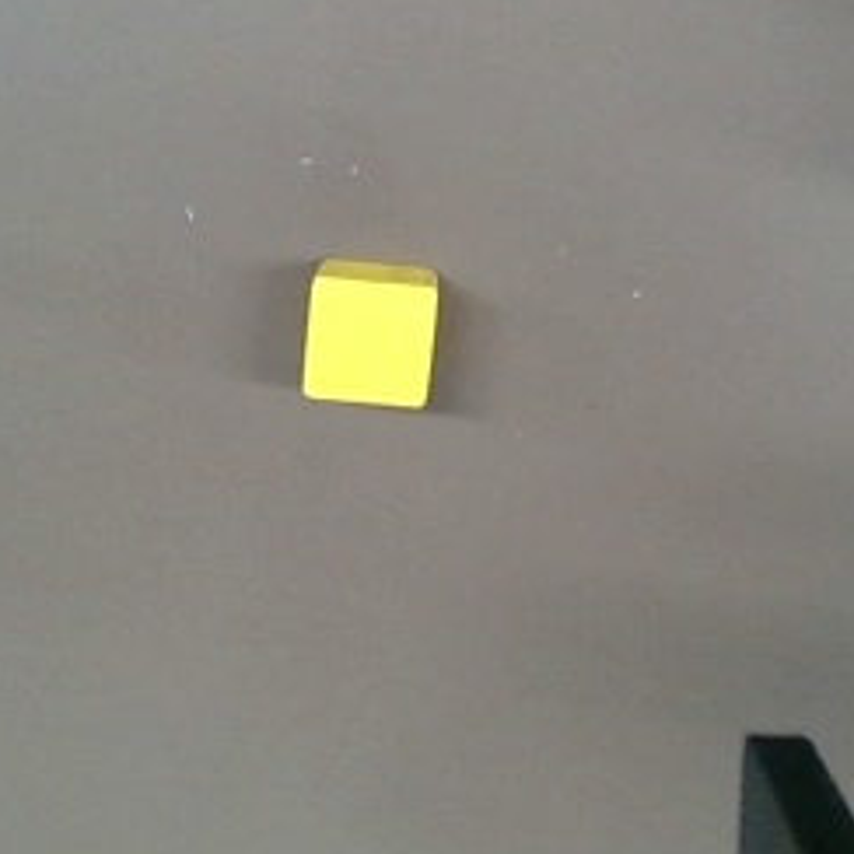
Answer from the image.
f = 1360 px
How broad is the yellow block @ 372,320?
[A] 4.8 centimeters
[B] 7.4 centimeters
A
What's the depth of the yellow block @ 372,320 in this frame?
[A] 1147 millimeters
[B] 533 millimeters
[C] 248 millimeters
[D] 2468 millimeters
B
